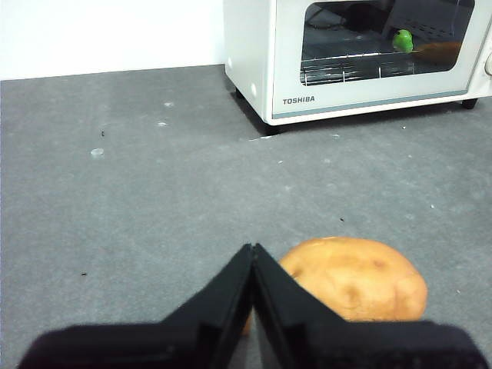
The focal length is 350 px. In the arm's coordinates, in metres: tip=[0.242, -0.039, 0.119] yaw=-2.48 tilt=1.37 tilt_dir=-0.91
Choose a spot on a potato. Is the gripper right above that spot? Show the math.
Potato: pixel (356, 279)
Where the gripper would land: below the picture
Gap right in the picture ~ 0.055 m
Gap up in the picture ~ 0.041 m
Picture right, in the arm's axes = (cos(yaw), sin(yaw)) = (cos(-2.48), sin(-2.48)) = (-0.789, -0.614)
Picture up, in the arm's axes = (-sin(yaw), cos(yaw)) = (0.614, -0.789)
Move = gap right * picture right + gap up * picture up = 0.055 * (-0.789, -0.614) + 0.041 * (0.614, -0.789) = (-0.018, -0.066) m
Goal = tip + move = (0.242, -0.039) + (-0.018, -0.066) = (0.224, -0.105) m
Length of the move = sqrt((-0.018)**2 + (-0.066)**2) = 0.068 m
Lined up (within 0.02 m)? 0.068 >= 0.02, so no
